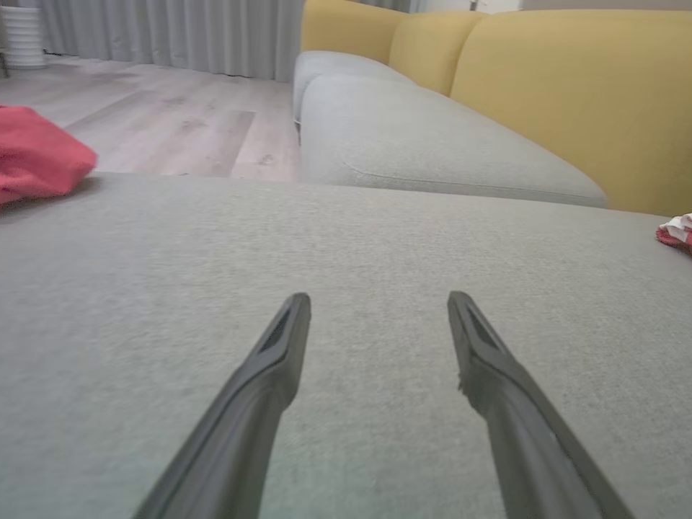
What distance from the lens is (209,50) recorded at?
319.4 centimetres

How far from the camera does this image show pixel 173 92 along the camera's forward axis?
2.360 m

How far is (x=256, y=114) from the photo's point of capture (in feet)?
7.076

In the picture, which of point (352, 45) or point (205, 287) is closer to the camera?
point (205, 287)

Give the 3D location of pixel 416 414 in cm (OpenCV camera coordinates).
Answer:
(3.0, 6.7, 14.6)

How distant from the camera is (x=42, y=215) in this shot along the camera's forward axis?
0.839ft

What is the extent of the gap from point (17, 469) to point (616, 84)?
3.276 feet

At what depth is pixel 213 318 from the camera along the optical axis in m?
0.181

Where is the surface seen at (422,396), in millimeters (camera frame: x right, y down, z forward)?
(34, 62, 153)

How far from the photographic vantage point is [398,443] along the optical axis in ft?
0.445

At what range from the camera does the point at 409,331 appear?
18.4 centimetres

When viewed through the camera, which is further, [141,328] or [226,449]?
[141,328]

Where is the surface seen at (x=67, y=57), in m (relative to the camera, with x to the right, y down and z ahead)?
(-2.316, -1.686, 3.086)

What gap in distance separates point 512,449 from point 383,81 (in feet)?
4.562

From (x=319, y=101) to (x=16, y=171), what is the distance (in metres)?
0.855

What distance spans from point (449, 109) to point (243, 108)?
63.51 inches

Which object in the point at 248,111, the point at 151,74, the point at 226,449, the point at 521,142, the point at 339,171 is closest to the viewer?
the point at 226,449

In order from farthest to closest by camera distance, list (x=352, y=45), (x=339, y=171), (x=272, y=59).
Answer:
(x=272, y=59)
(x=352, y=45)
(x=339, y=171)

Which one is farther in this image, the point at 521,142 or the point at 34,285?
the point at 521,142

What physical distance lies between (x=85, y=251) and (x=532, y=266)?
0.298m

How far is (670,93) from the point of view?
1.906 ft

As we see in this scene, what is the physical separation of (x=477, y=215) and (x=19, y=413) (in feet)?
1.104

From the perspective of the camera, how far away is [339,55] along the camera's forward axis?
6.900 feet
